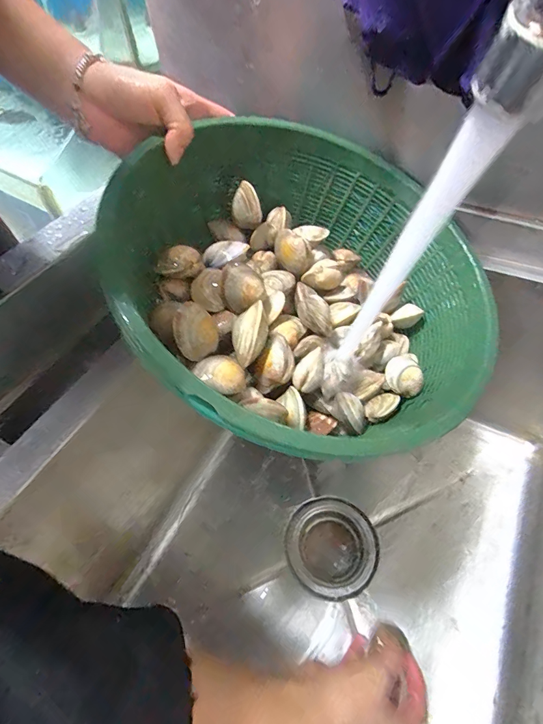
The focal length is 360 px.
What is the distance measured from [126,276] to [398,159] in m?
0.31

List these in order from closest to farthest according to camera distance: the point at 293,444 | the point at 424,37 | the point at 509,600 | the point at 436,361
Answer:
the point at 293,444
the point at 424,37
the point at 436,361
the point at 509,600

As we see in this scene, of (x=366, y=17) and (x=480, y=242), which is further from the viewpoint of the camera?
(x=480, y=242)

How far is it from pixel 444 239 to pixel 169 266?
0.803 ft

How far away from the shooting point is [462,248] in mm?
318

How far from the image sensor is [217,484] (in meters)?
0.50

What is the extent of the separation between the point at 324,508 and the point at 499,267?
0.35 metres

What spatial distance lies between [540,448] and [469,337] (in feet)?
1.02

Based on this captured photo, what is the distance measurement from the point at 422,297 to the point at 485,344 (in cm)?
10.0

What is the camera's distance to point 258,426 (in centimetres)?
19.4

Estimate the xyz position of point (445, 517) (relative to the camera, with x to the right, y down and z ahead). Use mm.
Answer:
(223, 200, 465)

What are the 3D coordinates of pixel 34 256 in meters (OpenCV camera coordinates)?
(-0.213, -0.095, 0.327)

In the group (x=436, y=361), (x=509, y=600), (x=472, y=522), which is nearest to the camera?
(x=436, y=361)

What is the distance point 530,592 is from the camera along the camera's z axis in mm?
398

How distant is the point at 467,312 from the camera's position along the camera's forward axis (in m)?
0.31

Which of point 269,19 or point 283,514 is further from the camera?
point 283,514

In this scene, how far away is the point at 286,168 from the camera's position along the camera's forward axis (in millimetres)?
355

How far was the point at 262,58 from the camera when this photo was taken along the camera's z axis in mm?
343

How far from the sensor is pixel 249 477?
50.5cm

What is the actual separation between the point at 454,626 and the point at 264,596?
0.21 meters

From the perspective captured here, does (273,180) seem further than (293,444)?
Yes

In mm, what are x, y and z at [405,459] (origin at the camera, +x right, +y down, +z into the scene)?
(188, 136, 506)

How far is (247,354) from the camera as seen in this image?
0.27 meters
